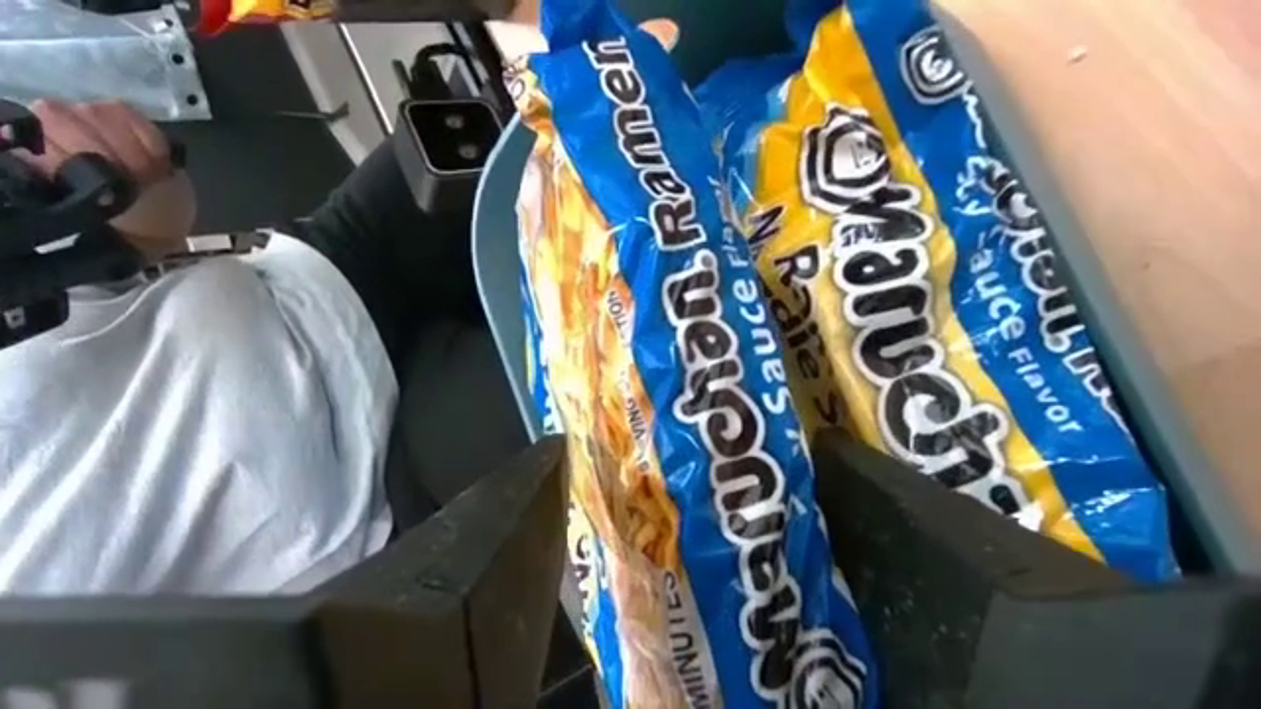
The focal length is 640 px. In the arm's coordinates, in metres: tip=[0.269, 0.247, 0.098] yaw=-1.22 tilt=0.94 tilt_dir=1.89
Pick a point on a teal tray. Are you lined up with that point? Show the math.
Teal tray: pixel (712, 38)
Where the gripper would land, going straight down: (694, 465)
Error right in the image ≈ -0.051 m, after correcting for the viewing angle (in raw pixels, the point is right of the landing spot)
Error up in the image ≈ 0.074 m
Image right, in the arm's axes = (cos(yaw), sin(yaw)) = (cos(-1.22), sin(-1.22)) = (0.344, -0.939)
Image up, in the arm's axes = (-sin(yaw), cos(yaw)) = (0.939, 0.344)
Move = error right × image right + error up × image up = -0.051 × (0.344, -0.939) + 0.074 × (0.939, 0.344) = (0.052, 0.073) m
New position = tip + move = (0.269, 0.247) + (0.052, 0.073) = (0.321, 0.320) m
Length of the move = √(0.052² + 0.073²) = 0.090 m
Lined up (within 0.02 m)? 0.090 ≥ 0.02, so no
